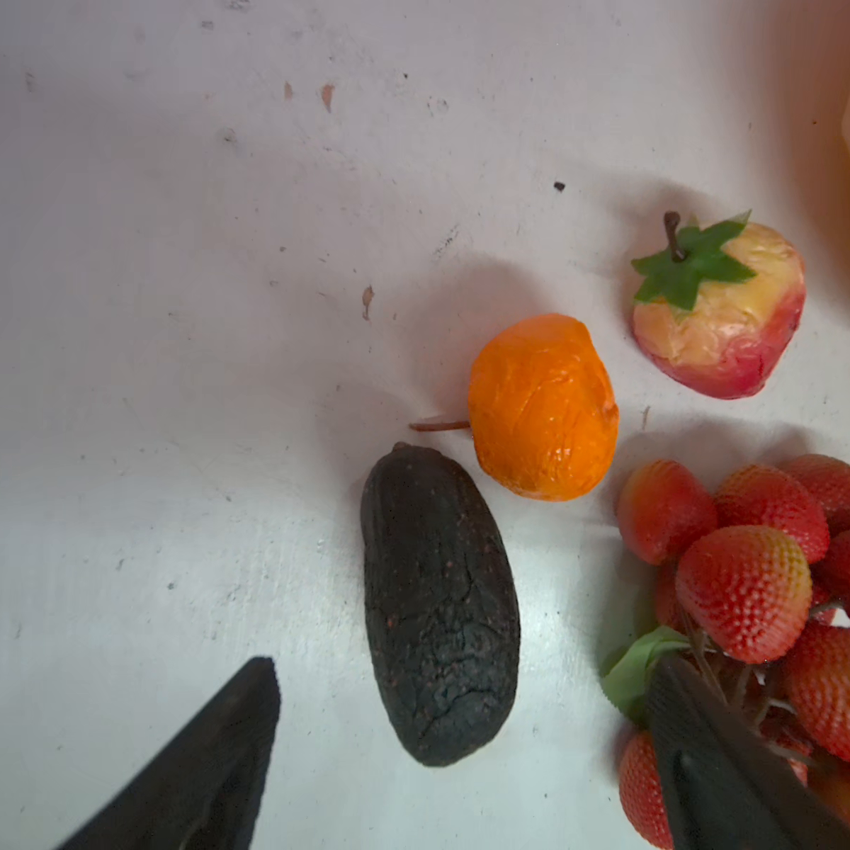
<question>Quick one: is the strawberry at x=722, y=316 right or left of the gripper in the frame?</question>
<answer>right</answer>
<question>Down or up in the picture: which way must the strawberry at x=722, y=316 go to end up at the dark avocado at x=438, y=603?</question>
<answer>down</answer>
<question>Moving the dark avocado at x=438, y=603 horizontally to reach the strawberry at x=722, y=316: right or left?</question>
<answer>right</answer>
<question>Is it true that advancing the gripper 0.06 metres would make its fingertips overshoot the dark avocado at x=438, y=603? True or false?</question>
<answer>true</answer>
